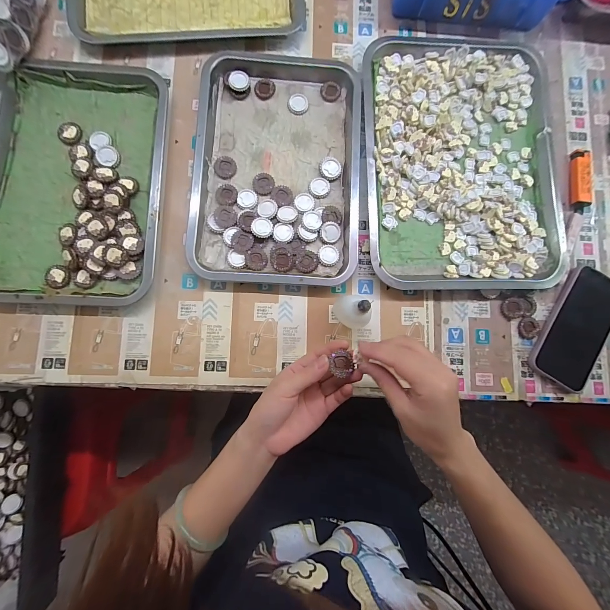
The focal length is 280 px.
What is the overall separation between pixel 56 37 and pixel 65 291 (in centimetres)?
35.8

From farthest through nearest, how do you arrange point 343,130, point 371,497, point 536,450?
point 536,450, point 371,497, point 343,130

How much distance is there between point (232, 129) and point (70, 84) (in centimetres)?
21.6

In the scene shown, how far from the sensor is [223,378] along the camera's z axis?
350 mm

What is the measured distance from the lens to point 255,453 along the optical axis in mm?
275

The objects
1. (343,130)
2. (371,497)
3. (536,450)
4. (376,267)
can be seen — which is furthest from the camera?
(536,450)

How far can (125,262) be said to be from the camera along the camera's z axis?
0.344 m

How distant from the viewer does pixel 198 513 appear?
27.3cm

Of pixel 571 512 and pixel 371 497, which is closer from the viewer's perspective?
pixel 371 497

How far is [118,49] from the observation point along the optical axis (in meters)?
0.389

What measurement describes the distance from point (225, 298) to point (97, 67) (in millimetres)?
357

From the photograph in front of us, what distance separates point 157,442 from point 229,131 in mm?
916

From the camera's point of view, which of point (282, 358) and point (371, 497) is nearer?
point (282, 358)

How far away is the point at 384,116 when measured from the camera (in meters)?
0.377

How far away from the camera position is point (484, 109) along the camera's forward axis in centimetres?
40.8

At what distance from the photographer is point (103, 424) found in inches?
24.45

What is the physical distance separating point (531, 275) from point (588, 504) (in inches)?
52.93

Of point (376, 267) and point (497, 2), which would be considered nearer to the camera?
point (376, 267)

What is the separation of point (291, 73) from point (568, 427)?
138.2 centimetres

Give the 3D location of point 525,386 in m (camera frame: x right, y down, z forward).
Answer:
(0.288, 0.106, 0.369)

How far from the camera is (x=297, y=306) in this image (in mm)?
365

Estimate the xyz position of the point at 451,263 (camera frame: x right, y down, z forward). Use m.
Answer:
(0.196, -0.055, 0.377)

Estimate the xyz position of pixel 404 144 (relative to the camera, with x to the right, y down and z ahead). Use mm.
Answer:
(132, -212, 374)
